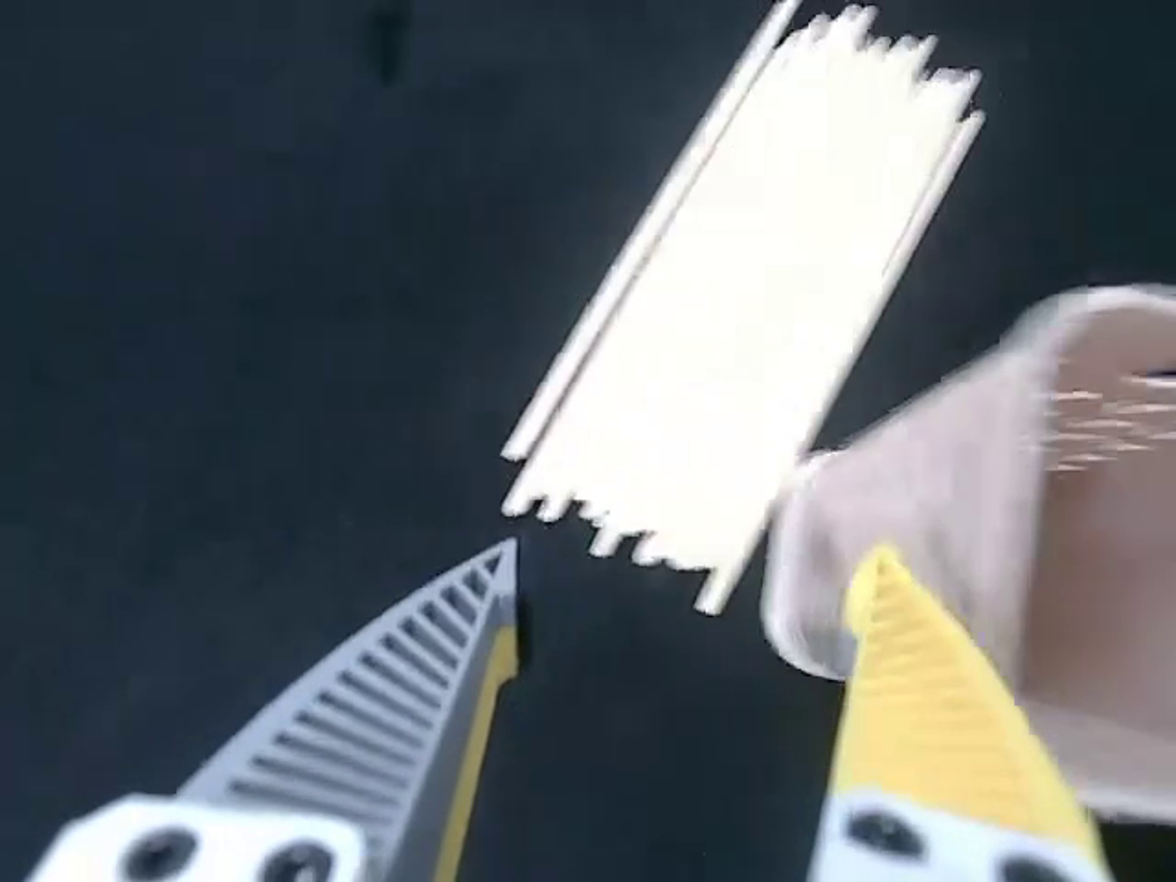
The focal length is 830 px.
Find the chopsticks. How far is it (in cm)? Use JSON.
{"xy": [745, 313], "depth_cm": 28.9}
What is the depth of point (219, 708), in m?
0.277
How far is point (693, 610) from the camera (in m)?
0.274
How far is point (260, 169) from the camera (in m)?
0.305
